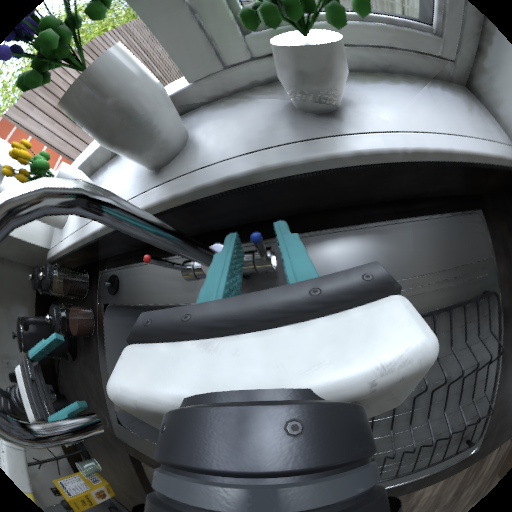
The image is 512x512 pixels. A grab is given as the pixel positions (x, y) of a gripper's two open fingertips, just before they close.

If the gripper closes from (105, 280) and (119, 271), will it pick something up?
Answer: No

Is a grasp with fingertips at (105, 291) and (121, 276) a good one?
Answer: Yes

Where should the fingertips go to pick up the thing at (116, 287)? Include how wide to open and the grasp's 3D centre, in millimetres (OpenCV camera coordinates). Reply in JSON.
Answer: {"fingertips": [[111, 299], [115, 270]], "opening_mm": 73, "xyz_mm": [-355, 72, 405]}

